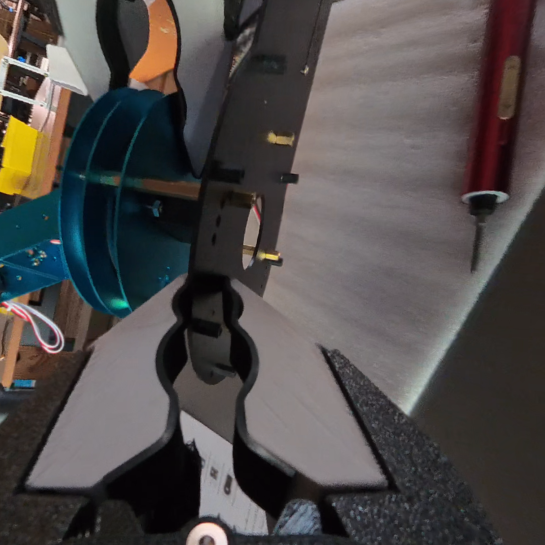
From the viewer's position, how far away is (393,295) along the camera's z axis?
0.238 metres

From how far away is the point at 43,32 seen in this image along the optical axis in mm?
4705

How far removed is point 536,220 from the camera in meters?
0.205

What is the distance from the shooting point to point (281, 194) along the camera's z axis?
0.202 metres

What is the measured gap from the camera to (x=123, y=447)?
2.43 inches

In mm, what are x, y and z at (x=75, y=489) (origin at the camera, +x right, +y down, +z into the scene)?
(-34, 38, 54)

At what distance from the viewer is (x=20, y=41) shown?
15.560 ft

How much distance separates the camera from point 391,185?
0.258 metres

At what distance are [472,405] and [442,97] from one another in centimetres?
18.0

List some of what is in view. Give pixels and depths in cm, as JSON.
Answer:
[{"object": "white mat", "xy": [388, 114], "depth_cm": 27.4}, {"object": "red powered screwdriver", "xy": [499, 67], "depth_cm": 21.4}, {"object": "black base plate", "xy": [257, 114], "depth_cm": 14.7}]

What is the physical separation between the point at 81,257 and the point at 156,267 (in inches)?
1.37

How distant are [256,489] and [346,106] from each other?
0.952ft

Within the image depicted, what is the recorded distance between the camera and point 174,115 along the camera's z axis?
170 mm

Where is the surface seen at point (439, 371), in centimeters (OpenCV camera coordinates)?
(8.9, 5.7, 21.3)

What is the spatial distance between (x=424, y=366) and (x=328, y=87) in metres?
0.231
